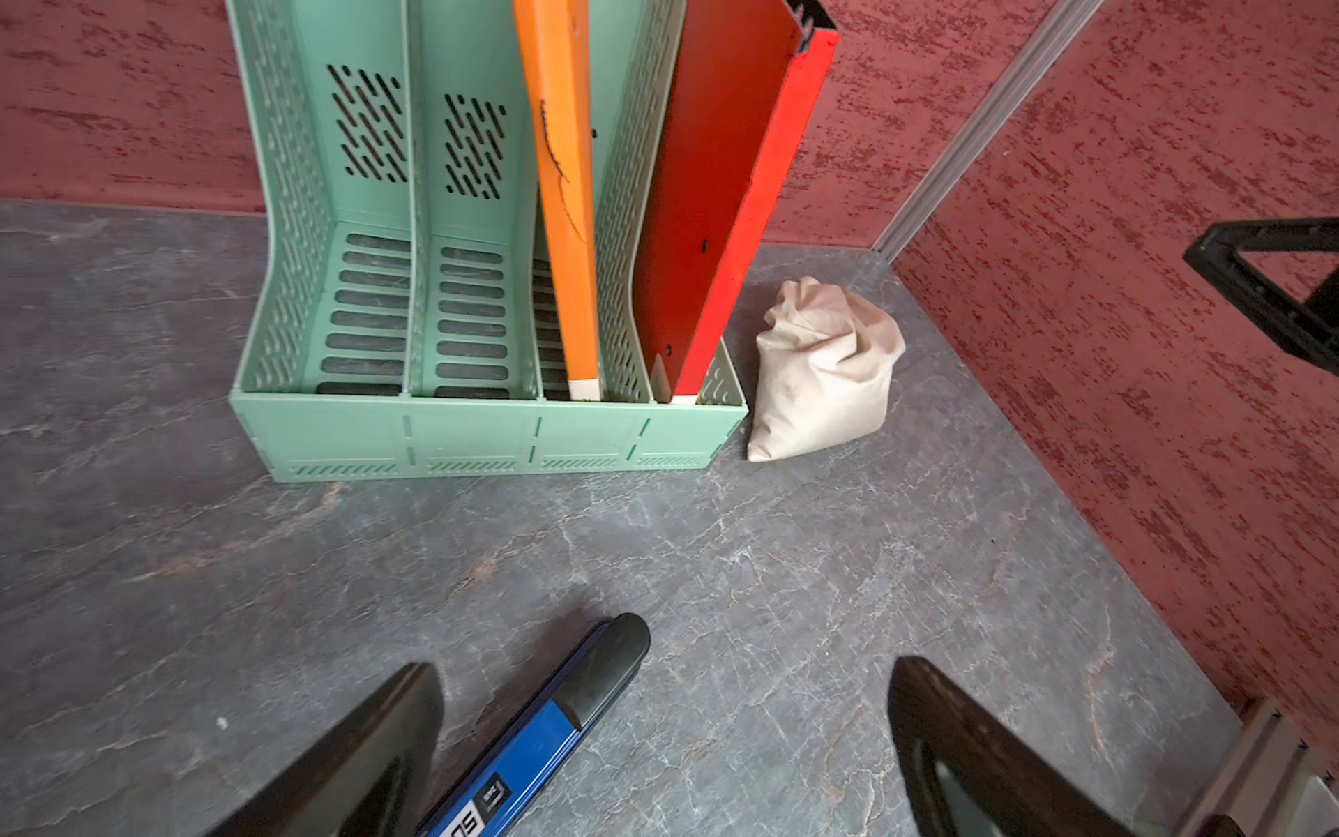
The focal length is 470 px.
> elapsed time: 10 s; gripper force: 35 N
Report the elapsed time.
The elapsed time is 10 s.
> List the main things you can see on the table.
There is a file rack holding an orange item and a red item, a small crumpled bag, and a stapler.
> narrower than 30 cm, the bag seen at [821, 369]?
yes
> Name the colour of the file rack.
Pale green
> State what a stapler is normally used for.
Fastening sheets of paper together
